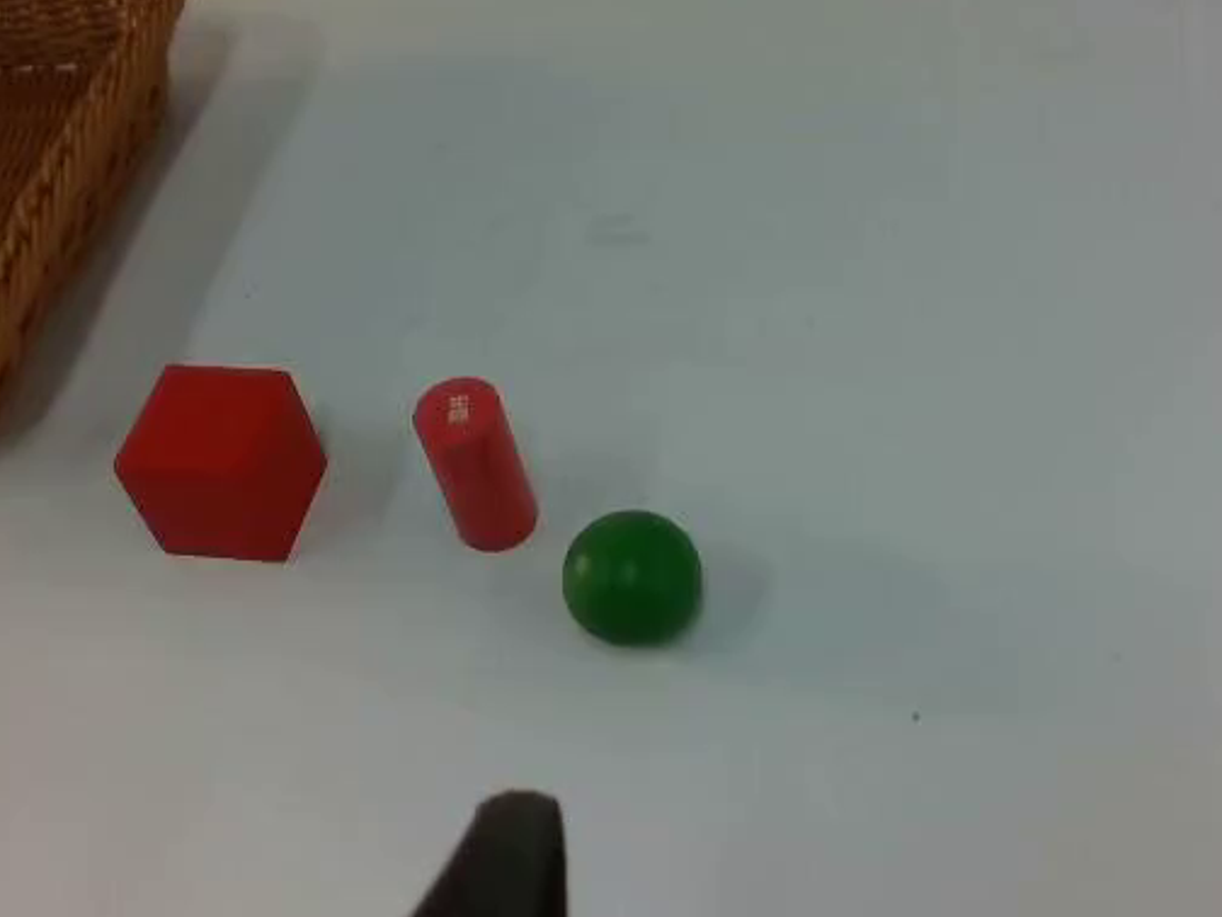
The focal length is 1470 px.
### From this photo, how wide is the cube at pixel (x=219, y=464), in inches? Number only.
2.8

